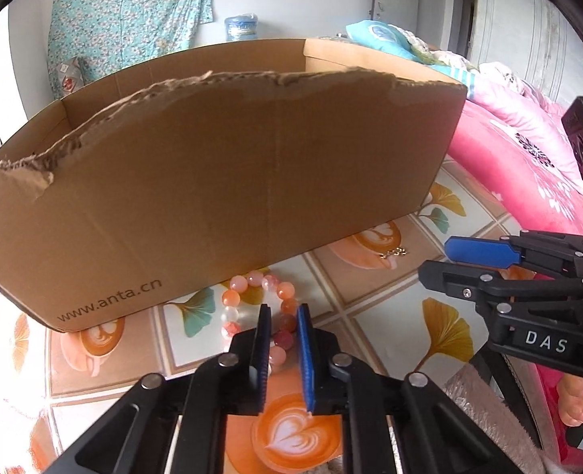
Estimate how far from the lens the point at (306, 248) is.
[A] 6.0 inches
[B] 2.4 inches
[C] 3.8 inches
[A]

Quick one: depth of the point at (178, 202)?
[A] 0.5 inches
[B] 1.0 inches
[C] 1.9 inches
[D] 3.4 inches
[D]

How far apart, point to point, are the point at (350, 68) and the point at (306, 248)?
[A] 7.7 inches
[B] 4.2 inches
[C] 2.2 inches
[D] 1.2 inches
[B]

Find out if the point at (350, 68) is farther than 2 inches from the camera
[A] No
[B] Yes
[B]

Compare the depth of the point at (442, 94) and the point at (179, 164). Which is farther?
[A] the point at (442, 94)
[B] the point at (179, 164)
[A]

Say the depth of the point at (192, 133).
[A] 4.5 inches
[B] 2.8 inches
[B]

